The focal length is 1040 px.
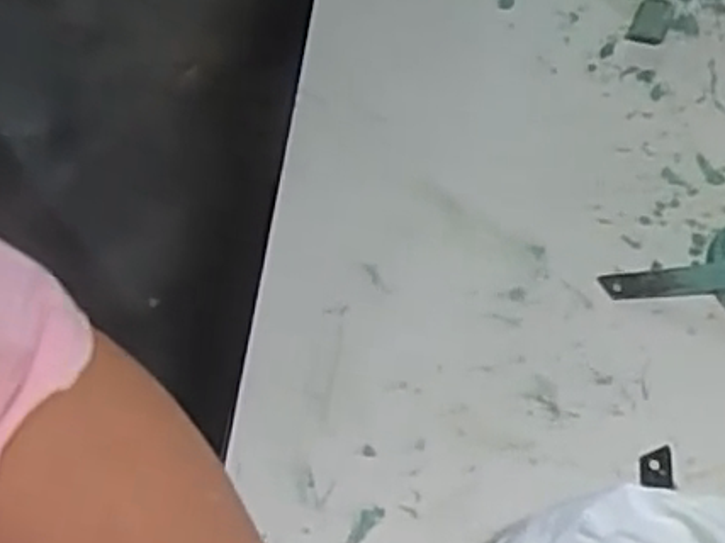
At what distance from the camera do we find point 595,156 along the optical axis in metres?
0.669

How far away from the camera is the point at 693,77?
27.62 inches

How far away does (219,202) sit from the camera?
1.669 m

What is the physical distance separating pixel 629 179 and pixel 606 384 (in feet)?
0.502

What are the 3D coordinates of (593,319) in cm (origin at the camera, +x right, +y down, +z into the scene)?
(13.6, 2.9, 60.3)

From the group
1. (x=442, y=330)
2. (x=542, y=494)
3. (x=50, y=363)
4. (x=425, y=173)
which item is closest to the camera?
(x=50, y=363)

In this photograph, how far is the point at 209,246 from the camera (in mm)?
1632

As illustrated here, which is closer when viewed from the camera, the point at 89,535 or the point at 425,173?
the point at 89,535

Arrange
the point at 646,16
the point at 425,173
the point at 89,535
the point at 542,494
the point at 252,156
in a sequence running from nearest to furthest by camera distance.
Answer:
the point at 89,535 < the point at 542,494 < the point at 425,173 < the point at 646,16 < the point at 252,156

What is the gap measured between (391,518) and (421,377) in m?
0.083

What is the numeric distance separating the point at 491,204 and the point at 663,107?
147mm

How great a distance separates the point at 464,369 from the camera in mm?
593

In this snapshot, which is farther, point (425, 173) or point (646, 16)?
point (646, 16)

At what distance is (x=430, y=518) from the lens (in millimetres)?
545

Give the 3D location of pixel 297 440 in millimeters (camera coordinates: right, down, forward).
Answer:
(-34, 91, 565)

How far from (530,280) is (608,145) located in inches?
4.82

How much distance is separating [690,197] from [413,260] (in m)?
0.186

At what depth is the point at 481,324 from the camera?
0.606 meters

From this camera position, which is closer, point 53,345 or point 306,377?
point 53,345

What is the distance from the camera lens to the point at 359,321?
0.610 metres

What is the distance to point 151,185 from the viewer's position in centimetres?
165.9

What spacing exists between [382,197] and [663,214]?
17.9 cm

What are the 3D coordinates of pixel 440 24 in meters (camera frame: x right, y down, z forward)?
(0.057, -0.179, 0.744)
